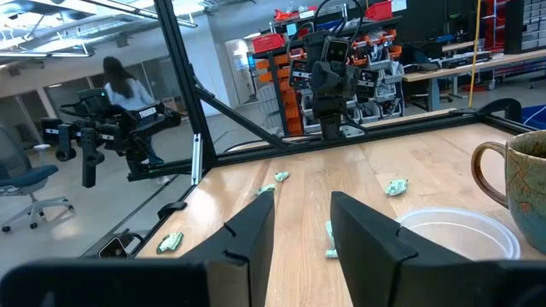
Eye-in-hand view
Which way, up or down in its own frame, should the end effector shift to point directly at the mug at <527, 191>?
Down
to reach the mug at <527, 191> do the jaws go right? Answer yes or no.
Yes
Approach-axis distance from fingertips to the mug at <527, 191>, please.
13.4 centimeters
